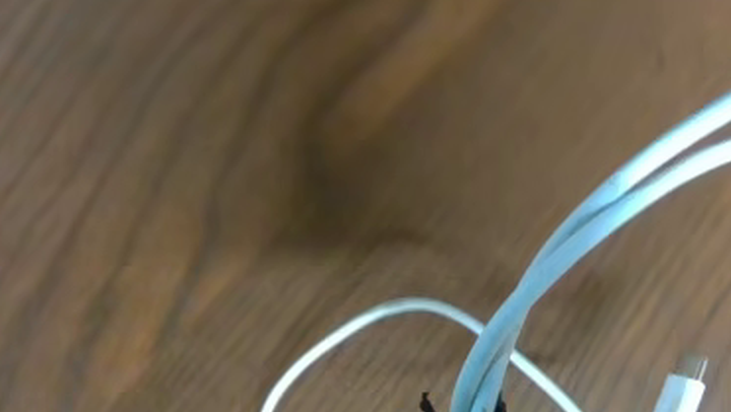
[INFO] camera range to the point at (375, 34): 22.4 centimetres.
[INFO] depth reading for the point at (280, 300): 21.1 centimetres.
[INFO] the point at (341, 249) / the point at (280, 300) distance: 2.6 centimetres.
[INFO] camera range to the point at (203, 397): 20.8 centimetres.
